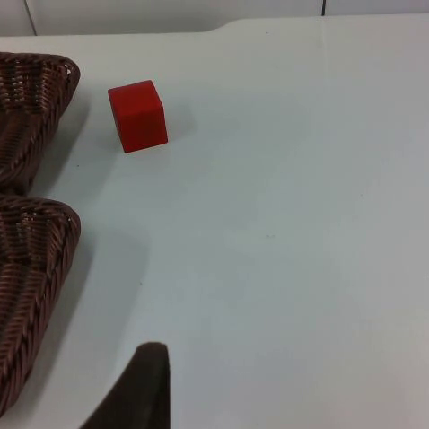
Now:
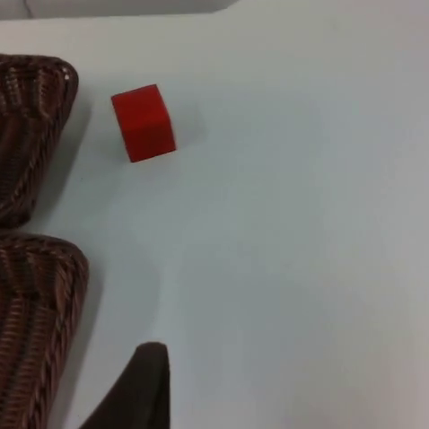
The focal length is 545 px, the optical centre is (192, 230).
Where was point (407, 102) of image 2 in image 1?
[385, 105]
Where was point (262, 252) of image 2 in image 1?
[249, 228]
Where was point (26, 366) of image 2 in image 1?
[14, 323]
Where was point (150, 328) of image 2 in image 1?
[138, 293]
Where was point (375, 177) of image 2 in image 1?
[356, 165]
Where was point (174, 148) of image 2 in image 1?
[166, 140]
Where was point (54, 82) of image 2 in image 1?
[57, 76]
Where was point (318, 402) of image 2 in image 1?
[301, 357]
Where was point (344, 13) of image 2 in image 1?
[326, 35]
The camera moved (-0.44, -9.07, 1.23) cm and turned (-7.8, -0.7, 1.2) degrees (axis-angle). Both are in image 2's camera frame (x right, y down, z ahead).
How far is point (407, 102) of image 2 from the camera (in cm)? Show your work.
Match in image 1: (385, 105)
Lens distortion: small
Corrected for the turn = (385, 105) rotated by (7.8, 0.7, -1.2) degrees = (397, 19)
Parallax in y = 19 - 102 = -83 px
Pixels from centre = 19 - 230 = -211 px
Depth = (focal length * move down - pixels from centre * move ahead) / parallax = (545 * (-9.07) - (-211) * 1.23) / (-83) = (-4943.15 - (-259.53)) / (-83) = -4683.62 / (-83) = 56.4 cm
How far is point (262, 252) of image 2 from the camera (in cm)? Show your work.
Match in image 1: (249, 228)
Lens distortion: small
Corrected for the turn = (249, 228) rotated by (7.8, 0.7, -1.2) degrees = (256, 152)
Parallax in y = 152 - 252 = -100 px
Pixels from centre = 152 - 230 = -78 px
Depth = (focal length * move down - pixels from centre * move ahead) / parallax = (545 * (-9.07) - (-78) * 1.23) / (-100) = (-4943.15 - (-95.94)) / (-100) = -4847.21 / (-100) = 48.5 cm
